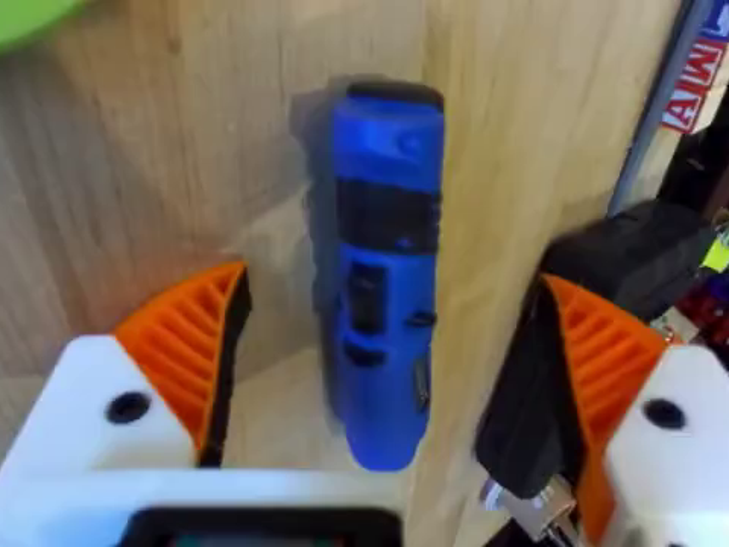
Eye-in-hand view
For the log: distance between point [179, 184] and the blue screwdriver at [386, 228]? Tell me briefly.
=> Just about 2.5 in.
The blue screwdriver at [386, 228] is it farther from camera than point [468, 511]?
=> No
In this picture, how far from the camera is point [398, 96]? Tell me briefly.
=> It's 6.7 in away.
i need the depth for point [439, 456]
Tell me briefly.
=> It's roughly 17.2 in from the lens.
Find the real distance, not the image one, between point [76, 128] and point [372, 93]. Tell me briefly.
=> It's about 3.2 in.
From the camera's viewpoint, is point [179, 184] closer in than point [76, 128]?
=> No
Tell me the distance between the camera and point [372, 93]. Tell me briefly.
=> About 6.7 in.
